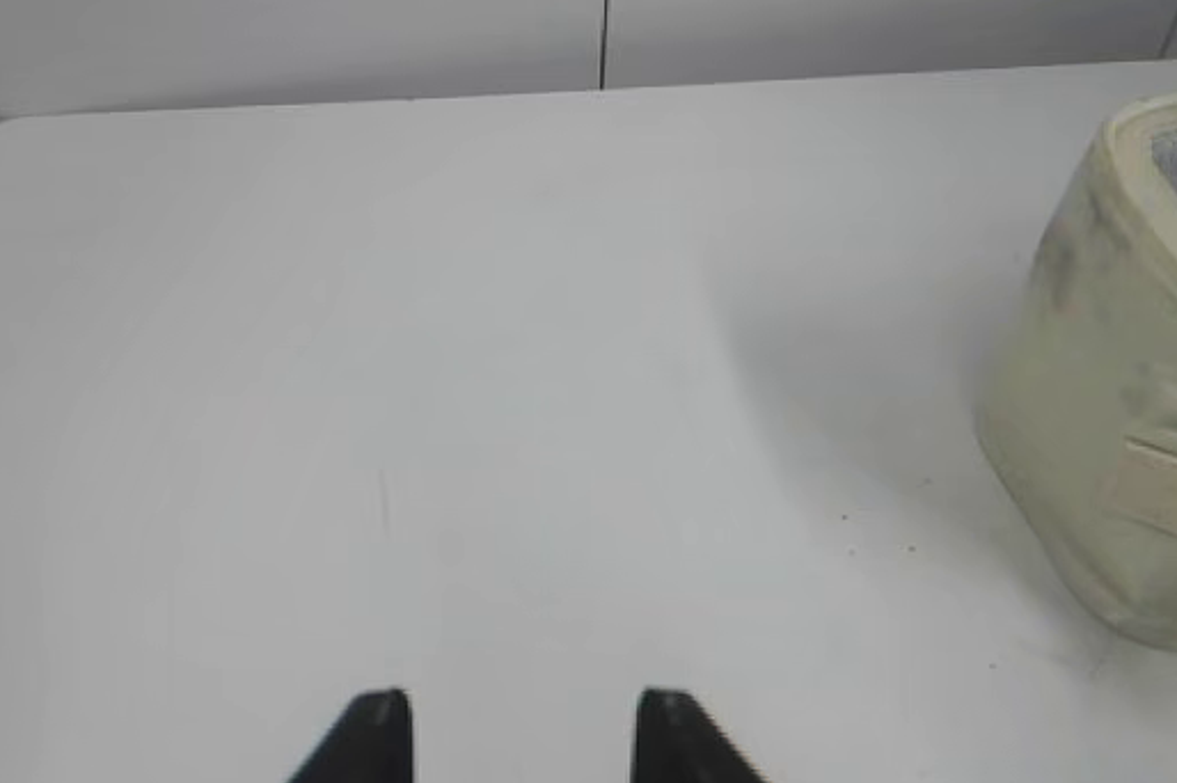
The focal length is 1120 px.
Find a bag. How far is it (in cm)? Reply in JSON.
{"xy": [1111, 392], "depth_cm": 37.4}
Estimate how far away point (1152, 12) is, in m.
0.721
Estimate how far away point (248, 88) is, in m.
0.705
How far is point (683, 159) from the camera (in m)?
0.633
